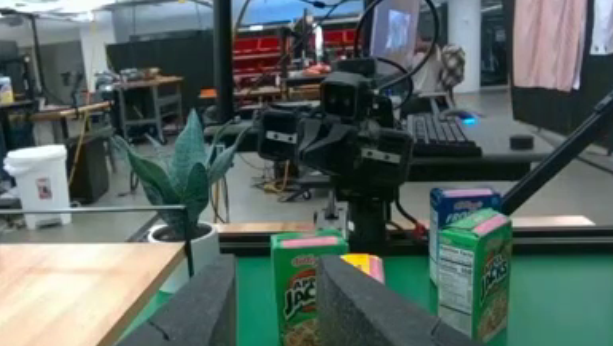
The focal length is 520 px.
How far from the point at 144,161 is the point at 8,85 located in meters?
4.291

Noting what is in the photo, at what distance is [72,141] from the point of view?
15.585ft

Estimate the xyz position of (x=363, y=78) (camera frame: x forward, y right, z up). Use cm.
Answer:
(64.5, 6.6, 11.3)

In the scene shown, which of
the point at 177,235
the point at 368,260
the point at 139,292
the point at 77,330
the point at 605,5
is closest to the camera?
the point at 77,330

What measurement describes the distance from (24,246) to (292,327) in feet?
0.883

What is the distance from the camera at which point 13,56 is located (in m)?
4.304

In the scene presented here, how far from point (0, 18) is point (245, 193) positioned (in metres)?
3.393

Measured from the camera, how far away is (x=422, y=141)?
3.973 ft

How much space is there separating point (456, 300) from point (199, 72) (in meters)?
5.405

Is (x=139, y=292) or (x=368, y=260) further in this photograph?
(x=368, y=260)

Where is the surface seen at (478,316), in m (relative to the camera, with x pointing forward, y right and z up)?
(0.528, 0.165, -0.140)

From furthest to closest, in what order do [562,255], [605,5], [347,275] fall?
[605,5] → [562,255] → [347,275]

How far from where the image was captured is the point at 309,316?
511 mm

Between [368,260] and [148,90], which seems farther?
[148,90]

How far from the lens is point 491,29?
5.344 metres

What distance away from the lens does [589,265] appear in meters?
0.735

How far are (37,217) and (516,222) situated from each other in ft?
13.166

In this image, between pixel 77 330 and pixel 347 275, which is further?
pixel 77 330

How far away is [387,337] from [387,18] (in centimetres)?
123.5

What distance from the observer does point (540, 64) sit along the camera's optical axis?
5.027 m

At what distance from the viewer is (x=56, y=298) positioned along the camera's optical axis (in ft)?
1.115

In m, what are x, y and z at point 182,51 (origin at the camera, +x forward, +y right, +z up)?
(5.541, -1.366, 1.324)

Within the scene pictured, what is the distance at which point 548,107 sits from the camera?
207.01 inches
